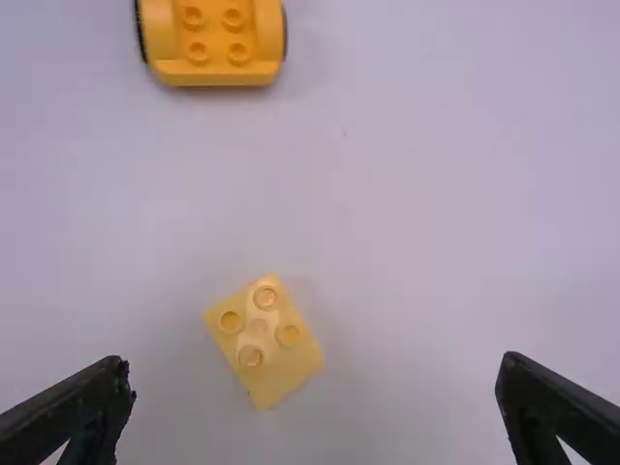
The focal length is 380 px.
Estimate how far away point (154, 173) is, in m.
0.160
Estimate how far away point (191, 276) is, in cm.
15.6
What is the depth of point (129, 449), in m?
0.140
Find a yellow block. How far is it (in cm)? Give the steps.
Position in the image: (263, 339)
Endpoints: (236, 293), (296, 390)
Size in the image = √((296 - 236)² + (390 - 293)²) = 114 px
Physical size ≈ 4.3 cm
Distance = focal length · physical size / size in the image = 380 · 4.3 / 114 = 14.3 cm
